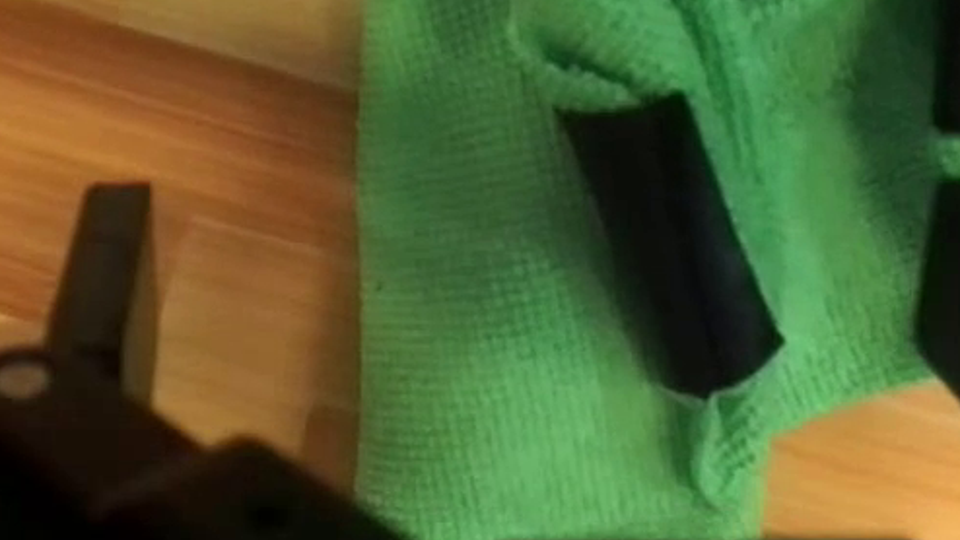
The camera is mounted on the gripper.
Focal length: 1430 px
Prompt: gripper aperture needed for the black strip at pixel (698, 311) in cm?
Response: 1.6 centimeters

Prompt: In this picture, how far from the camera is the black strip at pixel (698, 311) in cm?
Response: 19.7 centimeters

